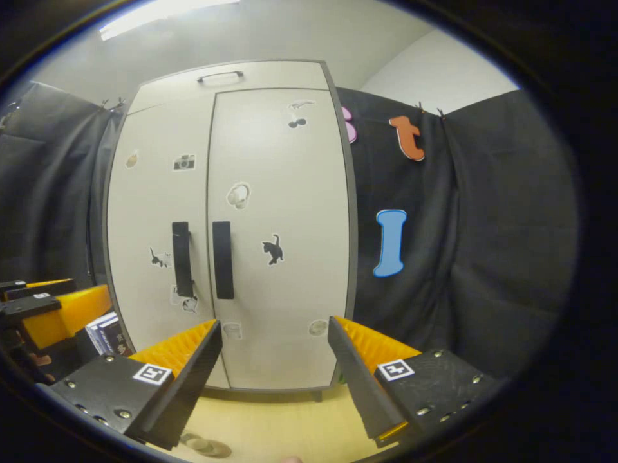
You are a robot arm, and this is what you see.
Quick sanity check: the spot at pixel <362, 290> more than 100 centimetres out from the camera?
no
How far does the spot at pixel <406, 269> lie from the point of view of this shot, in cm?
about 83 centimetres
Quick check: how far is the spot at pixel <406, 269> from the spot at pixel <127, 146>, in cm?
about 106 centimetres
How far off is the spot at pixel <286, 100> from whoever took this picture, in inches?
about 13 inches
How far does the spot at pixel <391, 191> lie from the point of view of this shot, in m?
about 0.78 metres
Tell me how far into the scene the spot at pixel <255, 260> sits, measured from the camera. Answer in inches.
about 13 inches
